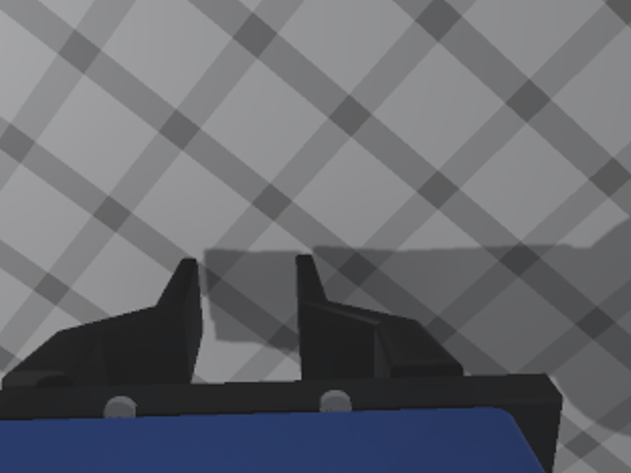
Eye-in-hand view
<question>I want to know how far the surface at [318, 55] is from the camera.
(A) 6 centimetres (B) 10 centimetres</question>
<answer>(B) 10 centimetres</answer>
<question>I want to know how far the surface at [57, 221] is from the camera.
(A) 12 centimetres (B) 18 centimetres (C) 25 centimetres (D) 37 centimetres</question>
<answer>(A) 12 centimetres</answer>
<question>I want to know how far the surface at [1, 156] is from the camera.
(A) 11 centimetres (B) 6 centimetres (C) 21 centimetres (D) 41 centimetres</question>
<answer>(A) 11 centimetres</answer>
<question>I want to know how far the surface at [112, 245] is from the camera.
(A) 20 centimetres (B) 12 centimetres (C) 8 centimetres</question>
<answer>(B) 12 centimetres</answer>
